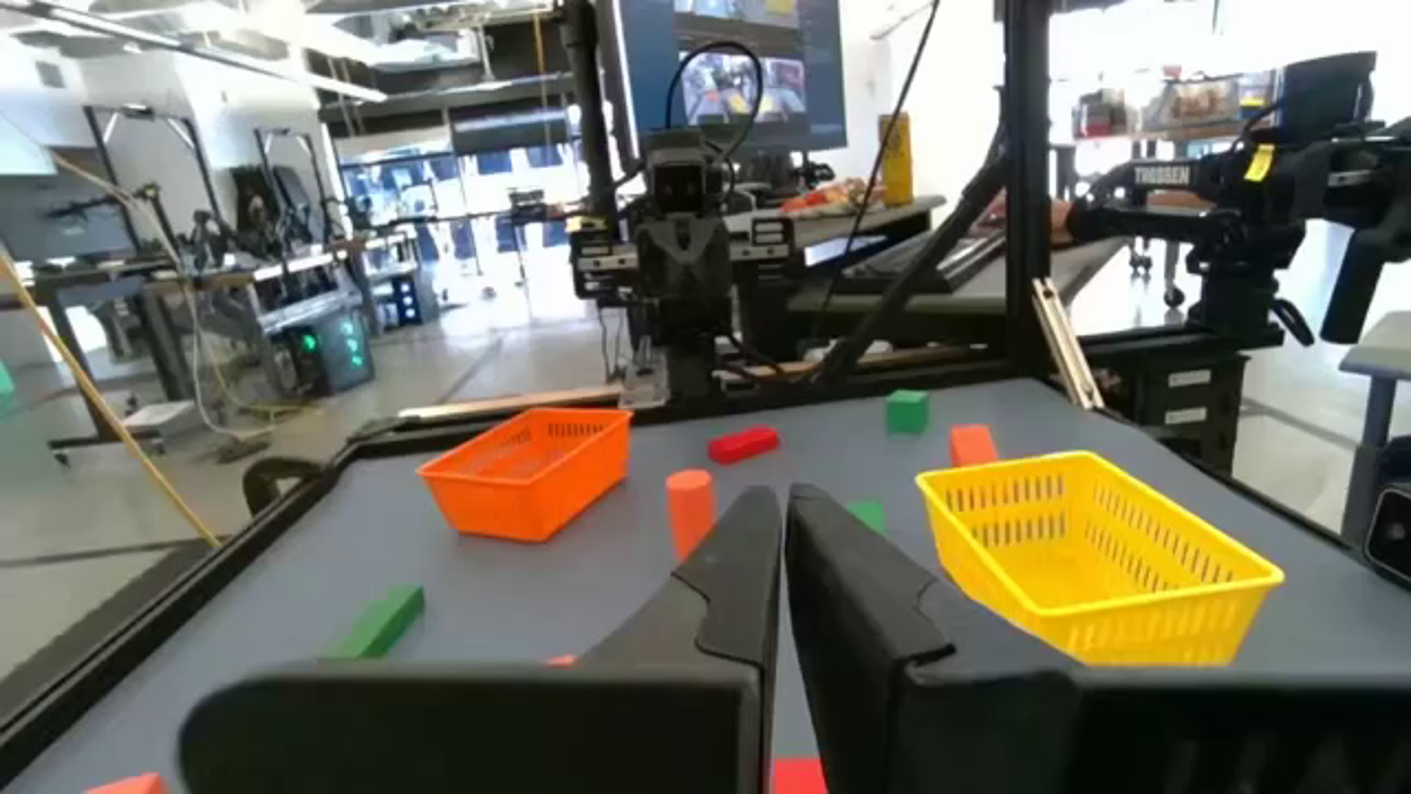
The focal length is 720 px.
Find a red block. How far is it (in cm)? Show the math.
Location: (752, 442)
Edge pixels: (711, 455), (776, 433)
Apparent size = sqrt((776 - 711)**2 + (455 - 433)**2) = 69 px
Physical size ~ 6.4 cm
Depth = focal length * physical size / apparent size = 720 * 6.4 / 69 = 66.8 cm
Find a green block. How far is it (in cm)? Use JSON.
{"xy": [384, 620], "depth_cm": 43.1}
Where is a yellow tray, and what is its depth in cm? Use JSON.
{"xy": [1070, 548], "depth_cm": 43.4}
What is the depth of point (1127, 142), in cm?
359.3
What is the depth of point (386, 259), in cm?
469.8
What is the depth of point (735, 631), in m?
0.064
